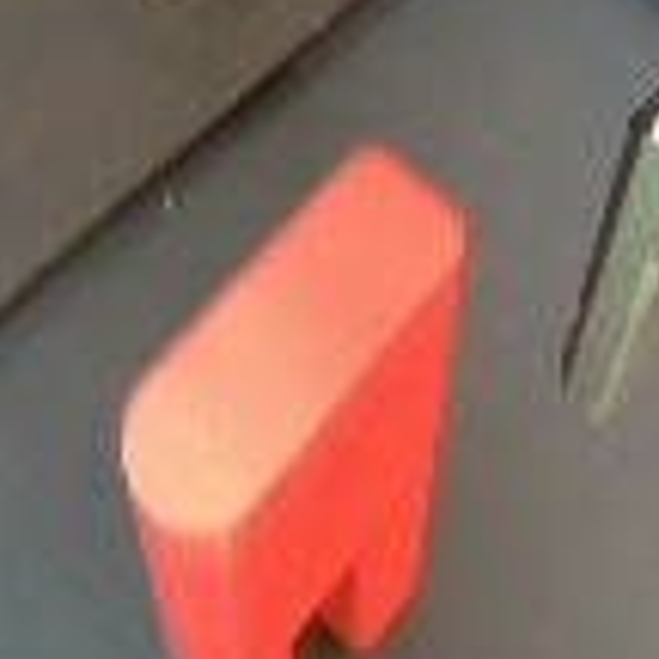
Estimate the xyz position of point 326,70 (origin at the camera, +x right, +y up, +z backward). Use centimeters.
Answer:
(-0.1, 6.6, -32.2)

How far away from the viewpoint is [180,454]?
141mm

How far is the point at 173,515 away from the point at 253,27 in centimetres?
19.3

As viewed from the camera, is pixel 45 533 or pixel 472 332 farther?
pixel 472 332

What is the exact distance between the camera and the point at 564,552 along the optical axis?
0.803 feet

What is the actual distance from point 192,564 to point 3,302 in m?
0.15

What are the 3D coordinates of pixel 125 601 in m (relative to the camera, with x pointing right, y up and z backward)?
(-0.051, -0.051, -0.238)

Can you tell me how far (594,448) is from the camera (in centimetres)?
25.9

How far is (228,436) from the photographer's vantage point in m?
0.14

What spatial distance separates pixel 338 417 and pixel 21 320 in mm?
156

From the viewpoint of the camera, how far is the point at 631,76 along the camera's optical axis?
1.059 feet

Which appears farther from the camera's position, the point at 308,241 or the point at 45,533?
the point at 45,533

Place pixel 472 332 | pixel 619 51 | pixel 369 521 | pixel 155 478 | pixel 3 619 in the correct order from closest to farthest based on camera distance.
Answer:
pixel 155 478 → pixel 369 521 → pixel 3 619 → pixel 472 332 → pixel 619 51

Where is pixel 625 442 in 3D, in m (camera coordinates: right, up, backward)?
(0.080, -0.023, -0.259)

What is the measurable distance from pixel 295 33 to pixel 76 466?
0.427ft

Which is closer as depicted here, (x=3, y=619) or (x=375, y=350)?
(x=375, y=350)

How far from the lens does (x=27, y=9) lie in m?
0.27

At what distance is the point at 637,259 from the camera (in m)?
0.12

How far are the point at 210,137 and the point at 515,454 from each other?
0.12m

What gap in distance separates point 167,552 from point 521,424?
0.14 m

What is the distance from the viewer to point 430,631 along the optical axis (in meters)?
0.23

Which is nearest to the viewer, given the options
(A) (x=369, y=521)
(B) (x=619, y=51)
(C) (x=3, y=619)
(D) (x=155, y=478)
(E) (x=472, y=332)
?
(D) (x=155, y=478)

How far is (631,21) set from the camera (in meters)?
0.34
